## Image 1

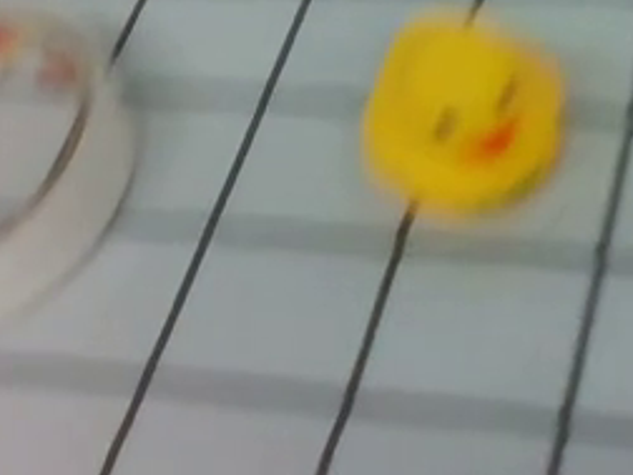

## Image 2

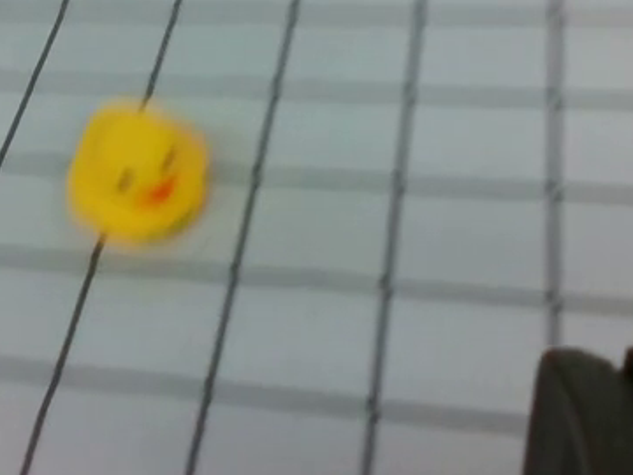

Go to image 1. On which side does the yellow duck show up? right
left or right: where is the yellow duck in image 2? left
